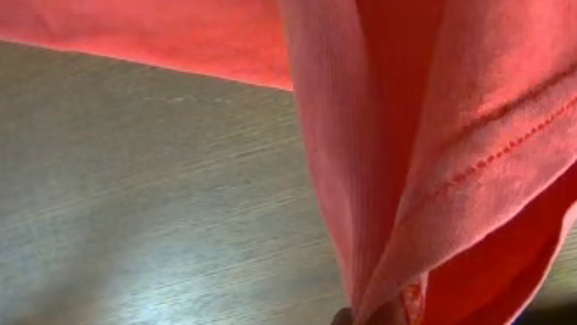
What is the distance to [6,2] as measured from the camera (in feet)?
1.018

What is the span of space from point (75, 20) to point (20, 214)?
13.3cm

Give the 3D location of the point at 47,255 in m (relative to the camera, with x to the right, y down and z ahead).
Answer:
(-0.146, 0.057, 0.375)

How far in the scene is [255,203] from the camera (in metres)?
0.318

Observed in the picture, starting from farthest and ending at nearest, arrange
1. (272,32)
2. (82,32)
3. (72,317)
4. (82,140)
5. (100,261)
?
(72,317)
(100,261)
(82,140)
(82,32)
(272,32)

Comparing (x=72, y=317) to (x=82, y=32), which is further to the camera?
(x=72, y=317)

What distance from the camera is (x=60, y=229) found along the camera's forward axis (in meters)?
0.364

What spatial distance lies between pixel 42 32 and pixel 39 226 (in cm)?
12.2

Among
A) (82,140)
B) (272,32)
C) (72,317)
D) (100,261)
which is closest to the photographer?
(272,32)

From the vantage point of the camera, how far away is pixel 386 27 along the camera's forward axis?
0.767ft

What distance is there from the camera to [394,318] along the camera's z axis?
0.087 metres

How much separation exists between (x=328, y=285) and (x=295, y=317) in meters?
0.032

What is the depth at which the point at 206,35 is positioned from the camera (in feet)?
0.937

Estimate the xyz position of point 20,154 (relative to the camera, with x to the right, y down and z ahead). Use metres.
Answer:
(-0.153, -0.005, 0.349)

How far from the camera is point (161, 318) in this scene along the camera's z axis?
36.9 cm

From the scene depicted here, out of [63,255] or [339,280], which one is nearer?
[339,280]

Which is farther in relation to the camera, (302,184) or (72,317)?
(72,317)

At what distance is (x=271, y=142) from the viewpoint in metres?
0.300

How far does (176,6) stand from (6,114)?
0.128m

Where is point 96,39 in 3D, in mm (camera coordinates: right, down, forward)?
(-97, -63, 302)

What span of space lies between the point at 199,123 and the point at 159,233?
0.249 ft

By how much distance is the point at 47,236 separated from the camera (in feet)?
1.208
